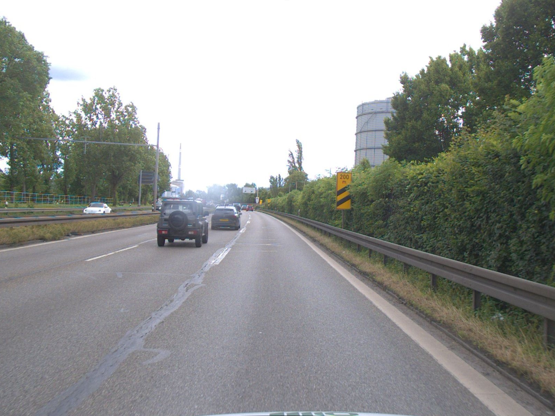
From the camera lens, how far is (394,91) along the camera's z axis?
1225 inches

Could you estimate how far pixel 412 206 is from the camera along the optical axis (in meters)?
13.8

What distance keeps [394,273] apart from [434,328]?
4.81 meters

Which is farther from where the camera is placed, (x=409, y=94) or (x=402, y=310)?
(x=409, y=94)

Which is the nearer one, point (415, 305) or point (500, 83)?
point (415, 305)

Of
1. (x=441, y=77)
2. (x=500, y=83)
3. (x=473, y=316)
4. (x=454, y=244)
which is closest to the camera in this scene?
(x=473, y=316)

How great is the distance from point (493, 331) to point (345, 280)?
566 cm

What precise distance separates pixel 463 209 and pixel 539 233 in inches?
121

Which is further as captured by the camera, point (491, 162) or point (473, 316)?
point (491, 162)

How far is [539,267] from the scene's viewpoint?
23.7ft

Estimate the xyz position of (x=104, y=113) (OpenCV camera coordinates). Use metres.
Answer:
(-24.30, -12.67, 79.16)

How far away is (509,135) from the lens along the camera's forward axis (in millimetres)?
7959

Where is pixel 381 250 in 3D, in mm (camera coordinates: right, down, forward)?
(2580, 1002, 13888)

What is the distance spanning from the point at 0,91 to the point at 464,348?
4595 cm

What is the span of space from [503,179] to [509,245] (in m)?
0.96

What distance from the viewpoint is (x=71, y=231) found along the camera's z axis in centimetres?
2548

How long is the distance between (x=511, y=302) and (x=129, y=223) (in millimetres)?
30835

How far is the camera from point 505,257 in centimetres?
870

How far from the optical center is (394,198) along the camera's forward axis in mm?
16855

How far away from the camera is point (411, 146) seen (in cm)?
2951

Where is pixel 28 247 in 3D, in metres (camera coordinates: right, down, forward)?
(-8.41, 1.28, 19.06)

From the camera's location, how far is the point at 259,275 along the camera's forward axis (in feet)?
42.3

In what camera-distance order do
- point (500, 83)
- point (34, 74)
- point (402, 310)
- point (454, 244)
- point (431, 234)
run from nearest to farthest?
point (402, 310)
point (454, 244)
point (431, 234)
point (500, 83)
point (34, 74)
